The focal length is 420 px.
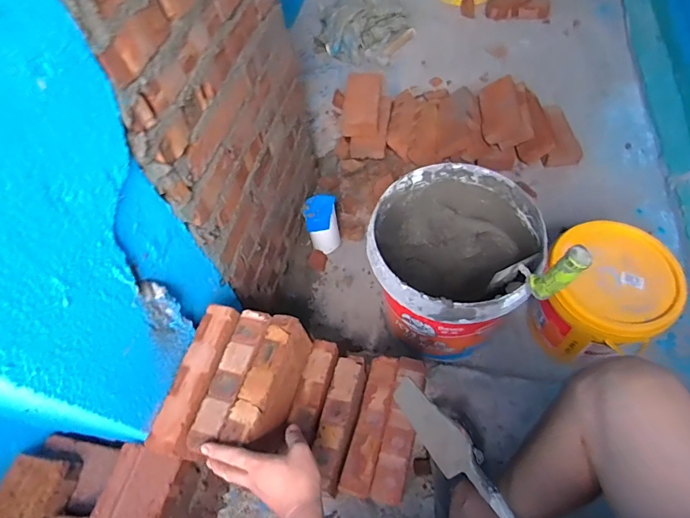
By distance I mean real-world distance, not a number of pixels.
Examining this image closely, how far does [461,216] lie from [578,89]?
0.960m

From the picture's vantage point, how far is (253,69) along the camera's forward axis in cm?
76.9

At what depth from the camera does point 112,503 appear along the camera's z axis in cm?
67.8

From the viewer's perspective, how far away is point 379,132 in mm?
1238

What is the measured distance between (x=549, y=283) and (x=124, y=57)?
0.616m

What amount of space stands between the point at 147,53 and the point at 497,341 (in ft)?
2.974

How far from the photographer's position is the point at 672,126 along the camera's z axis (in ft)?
3.962

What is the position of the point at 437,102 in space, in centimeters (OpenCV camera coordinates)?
(30.1, -50.7, 133.6)

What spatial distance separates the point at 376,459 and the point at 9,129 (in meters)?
0.591

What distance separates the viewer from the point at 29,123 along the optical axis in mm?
389

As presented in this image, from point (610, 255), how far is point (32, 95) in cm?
89.2

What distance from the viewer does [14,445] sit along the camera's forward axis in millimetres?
788

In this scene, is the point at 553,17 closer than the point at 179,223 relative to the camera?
No

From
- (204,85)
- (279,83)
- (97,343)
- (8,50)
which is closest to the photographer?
(8,50)

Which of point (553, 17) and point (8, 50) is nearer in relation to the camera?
point (8, 50)

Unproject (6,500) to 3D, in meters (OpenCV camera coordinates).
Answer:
(-0.569, 0.408, 0.759)

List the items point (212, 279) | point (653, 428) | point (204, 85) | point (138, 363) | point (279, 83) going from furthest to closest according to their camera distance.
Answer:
point (279, 83)
point (212, 279)
point (204, 85)
point (138, 363)
point (653, 428)

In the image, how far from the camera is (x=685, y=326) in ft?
3.012

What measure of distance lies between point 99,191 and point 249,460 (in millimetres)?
365

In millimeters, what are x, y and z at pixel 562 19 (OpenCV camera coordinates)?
(844, -925, 1555)

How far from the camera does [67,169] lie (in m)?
0.431

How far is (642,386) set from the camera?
0.421 meters

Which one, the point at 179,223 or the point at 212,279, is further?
the point at 212,279
